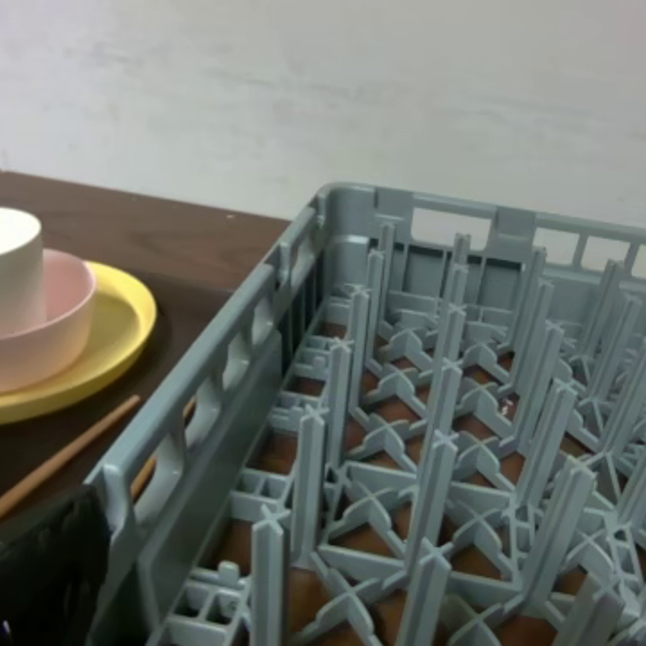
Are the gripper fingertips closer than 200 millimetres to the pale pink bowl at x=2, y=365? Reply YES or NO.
NO.

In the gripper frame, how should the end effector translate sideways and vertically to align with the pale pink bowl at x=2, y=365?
Left by 215 millimetres and down by 87 millimetres.

